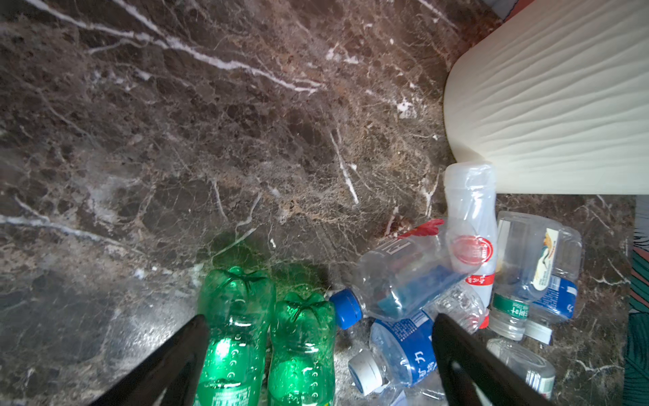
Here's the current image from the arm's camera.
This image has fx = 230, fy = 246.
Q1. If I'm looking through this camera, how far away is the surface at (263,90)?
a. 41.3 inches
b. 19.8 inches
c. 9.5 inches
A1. c. 9.5 inches

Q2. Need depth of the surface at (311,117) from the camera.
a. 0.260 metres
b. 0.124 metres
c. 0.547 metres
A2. a. 0.260 metres

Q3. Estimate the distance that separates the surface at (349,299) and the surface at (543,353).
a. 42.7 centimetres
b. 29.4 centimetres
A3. a. 42.7 centimetres

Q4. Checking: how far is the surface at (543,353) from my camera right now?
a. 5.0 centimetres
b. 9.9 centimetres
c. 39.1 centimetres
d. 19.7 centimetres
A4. c. 39.1 centimetres

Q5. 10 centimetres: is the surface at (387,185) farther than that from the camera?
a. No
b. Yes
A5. b. Yes

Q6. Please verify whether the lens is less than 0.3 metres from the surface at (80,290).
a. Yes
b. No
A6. a. Yes

